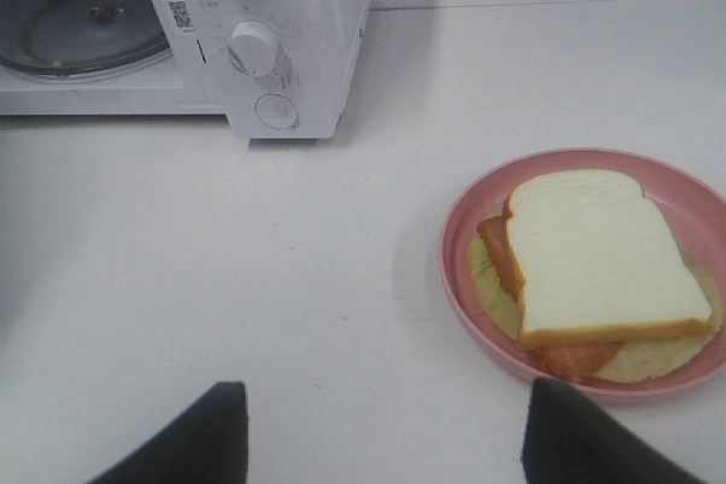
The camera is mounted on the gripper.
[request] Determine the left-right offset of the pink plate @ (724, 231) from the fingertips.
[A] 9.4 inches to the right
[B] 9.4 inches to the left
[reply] [A]
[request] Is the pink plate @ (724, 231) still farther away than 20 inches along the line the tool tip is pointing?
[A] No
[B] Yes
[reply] [A]
